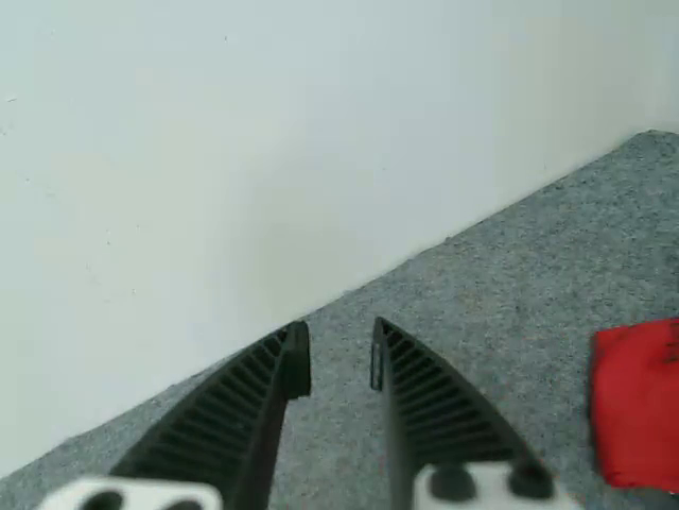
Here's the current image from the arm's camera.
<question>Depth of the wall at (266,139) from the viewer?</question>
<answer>It's roughly 16.1 inches from the lens.</answer>
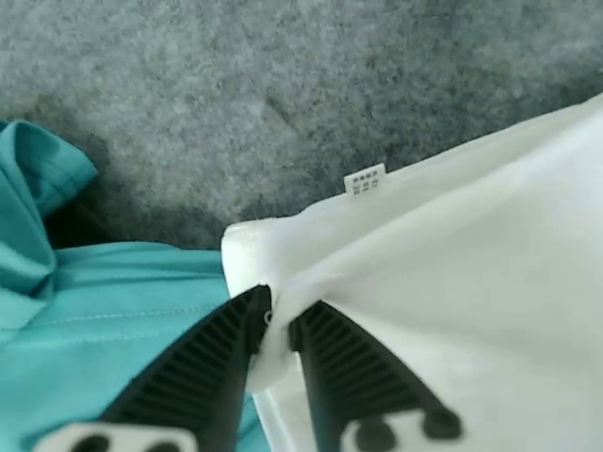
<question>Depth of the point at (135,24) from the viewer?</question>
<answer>It's roughly 7.3 inches from the lens.</answer>
